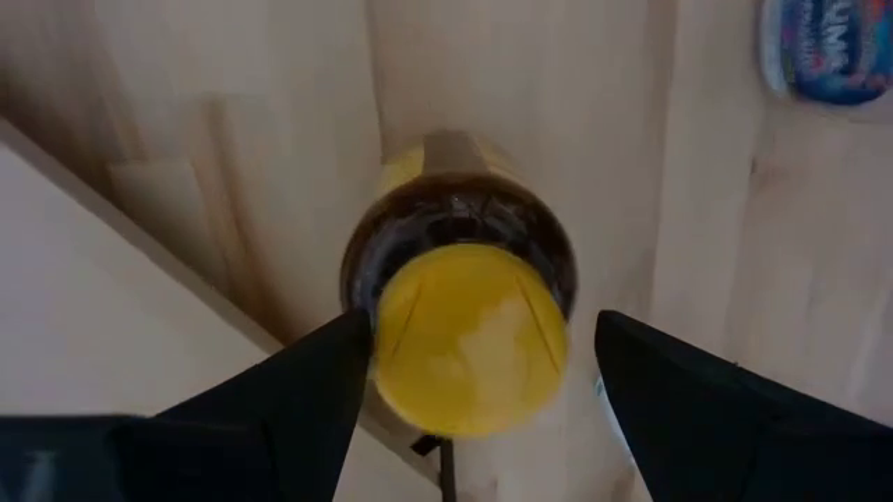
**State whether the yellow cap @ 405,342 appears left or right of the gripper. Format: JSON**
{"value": "left"}

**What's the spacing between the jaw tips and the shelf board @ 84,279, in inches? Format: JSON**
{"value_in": 7.2}

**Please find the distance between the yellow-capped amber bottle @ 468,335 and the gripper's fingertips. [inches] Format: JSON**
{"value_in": 0.5}

